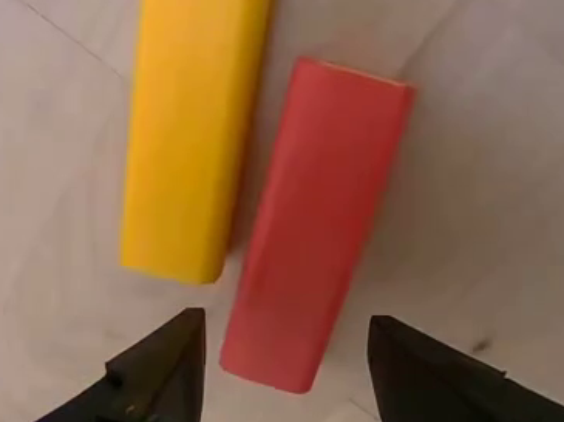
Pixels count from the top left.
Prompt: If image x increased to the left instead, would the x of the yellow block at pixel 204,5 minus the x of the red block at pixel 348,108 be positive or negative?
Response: positive

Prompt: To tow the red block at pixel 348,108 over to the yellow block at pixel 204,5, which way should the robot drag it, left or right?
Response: left

